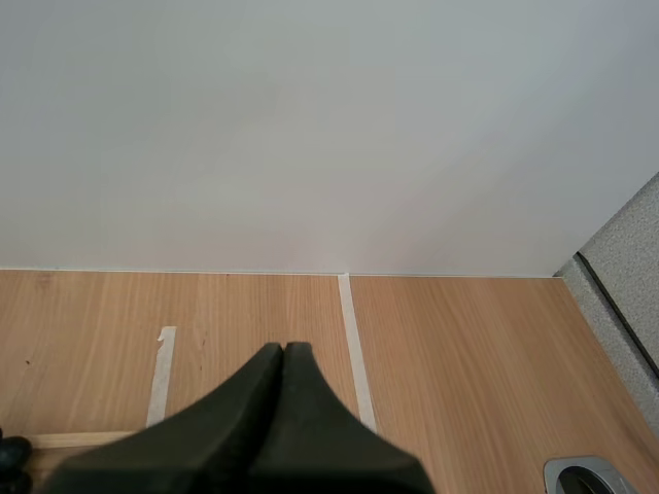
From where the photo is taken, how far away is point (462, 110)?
0.923 feet

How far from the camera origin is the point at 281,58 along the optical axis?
0.238 metres

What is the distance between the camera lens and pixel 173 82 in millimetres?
242

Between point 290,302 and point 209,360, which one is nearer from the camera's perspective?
point 209,360

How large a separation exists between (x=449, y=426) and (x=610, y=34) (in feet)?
1.016

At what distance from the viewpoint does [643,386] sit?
1.251 feet

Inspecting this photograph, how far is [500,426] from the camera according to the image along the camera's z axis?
1.132ft

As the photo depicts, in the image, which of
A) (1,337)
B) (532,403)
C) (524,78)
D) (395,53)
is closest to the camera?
(395,53)

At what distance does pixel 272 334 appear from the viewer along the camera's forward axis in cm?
36.3

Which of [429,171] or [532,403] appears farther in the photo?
[532,403]

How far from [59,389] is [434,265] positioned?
13.92 inches

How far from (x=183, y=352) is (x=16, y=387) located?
4.69 inches

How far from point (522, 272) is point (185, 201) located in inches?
14.64

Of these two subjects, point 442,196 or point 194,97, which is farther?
point 442,196

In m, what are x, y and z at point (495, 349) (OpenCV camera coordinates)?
(0.163, 0.098, 0.396)

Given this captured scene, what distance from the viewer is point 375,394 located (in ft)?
1.128

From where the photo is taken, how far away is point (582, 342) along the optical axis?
1.382ft

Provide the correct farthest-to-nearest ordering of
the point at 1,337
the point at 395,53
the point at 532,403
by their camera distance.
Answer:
the point at 532,403
the point at 1,337
the point at 395,53

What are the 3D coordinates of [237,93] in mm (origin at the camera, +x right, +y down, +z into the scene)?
(-60, -100, 252)

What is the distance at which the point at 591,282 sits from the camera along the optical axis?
1.451 ft

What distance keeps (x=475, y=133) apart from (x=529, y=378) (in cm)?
24.1

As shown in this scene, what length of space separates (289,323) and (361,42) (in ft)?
0.798

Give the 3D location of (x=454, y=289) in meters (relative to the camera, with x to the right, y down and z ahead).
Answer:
(0.134, 0.043, 0.437)
